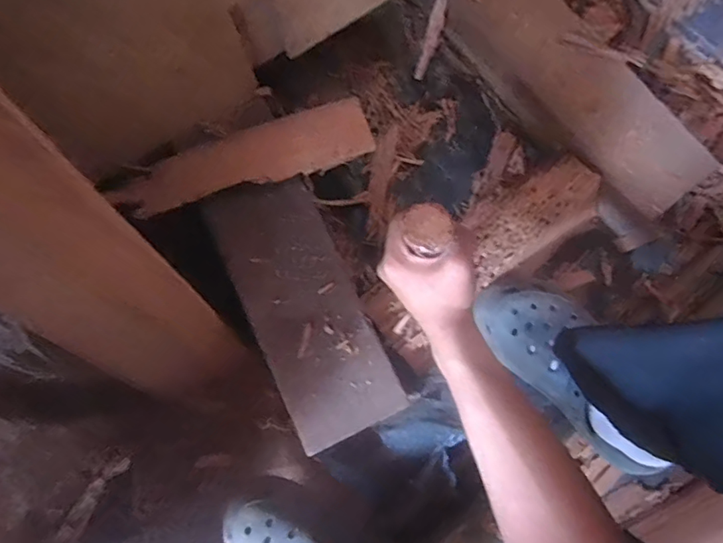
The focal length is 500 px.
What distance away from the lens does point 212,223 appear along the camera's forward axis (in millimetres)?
537

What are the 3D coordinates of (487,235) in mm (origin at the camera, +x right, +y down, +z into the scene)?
(143, -40, 572)

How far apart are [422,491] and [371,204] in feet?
1.133

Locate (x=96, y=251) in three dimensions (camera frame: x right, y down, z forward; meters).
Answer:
(-0.206, -0.016, 0.391)

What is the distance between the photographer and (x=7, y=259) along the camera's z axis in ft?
1.195

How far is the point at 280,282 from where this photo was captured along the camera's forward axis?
53.6cm

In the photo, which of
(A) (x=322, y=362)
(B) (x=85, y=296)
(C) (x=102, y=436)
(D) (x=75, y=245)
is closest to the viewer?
(D) (x=75, y=245)

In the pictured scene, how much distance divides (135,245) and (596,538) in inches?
15.14

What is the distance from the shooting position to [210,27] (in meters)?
0.481

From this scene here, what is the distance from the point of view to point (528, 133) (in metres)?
0.641

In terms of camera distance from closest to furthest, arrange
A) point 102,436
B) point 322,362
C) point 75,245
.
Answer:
1. point 75,245
2. point 322,362
3. point 102,436

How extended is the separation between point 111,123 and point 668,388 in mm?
529

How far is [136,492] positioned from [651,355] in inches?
21.53

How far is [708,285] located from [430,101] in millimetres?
410

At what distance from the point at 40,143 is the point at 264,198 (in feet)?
0.814

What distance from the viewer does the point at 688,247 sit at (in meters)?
0.620

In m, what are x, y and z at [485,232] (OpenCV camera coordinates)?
(0.142, -0.045, 0.573)

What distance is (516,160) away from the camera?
0.635 m

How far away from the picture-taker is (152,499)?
58.2 centimetres

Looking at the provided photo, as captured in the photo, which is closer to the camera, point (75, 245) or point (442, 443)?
point (75, 245)

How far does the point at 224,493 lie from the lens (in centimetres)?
59.7

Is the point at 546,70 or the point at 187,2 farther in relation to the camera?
the point at 546,70

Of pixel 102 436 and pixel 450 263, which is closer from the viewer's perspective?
pixel 450 263
